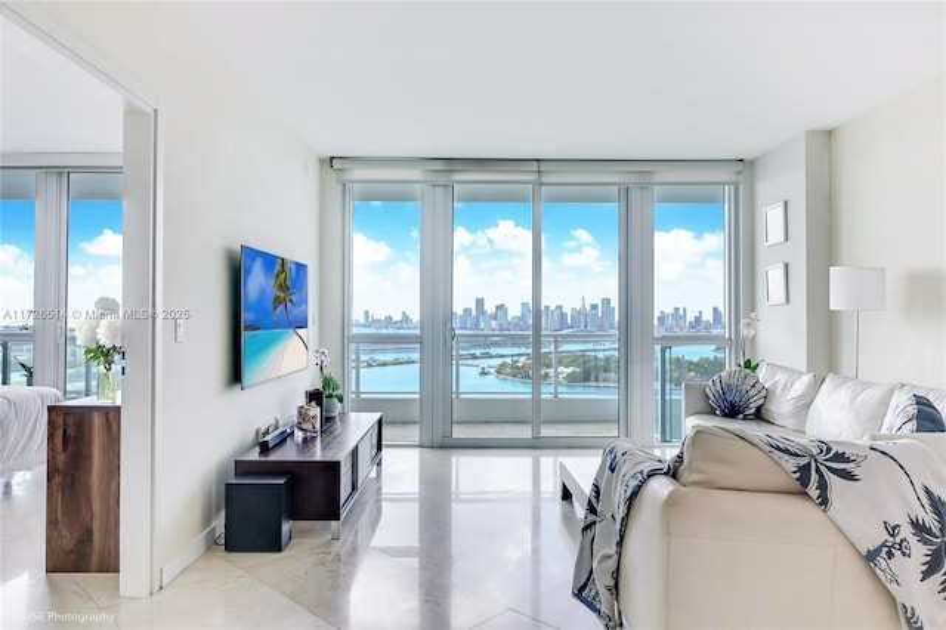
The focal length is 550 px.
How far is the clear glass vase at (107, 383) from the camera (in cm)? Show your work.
Edge pixels: (116, 367), (116, 403)
Physical span ≈ 16.8 cm
Span in pixels = 403 - 367 = 36 px
Distance from the camera = focal length * physical span / span in pixels = 550 * 16.8 / 36 = 256.7 cm
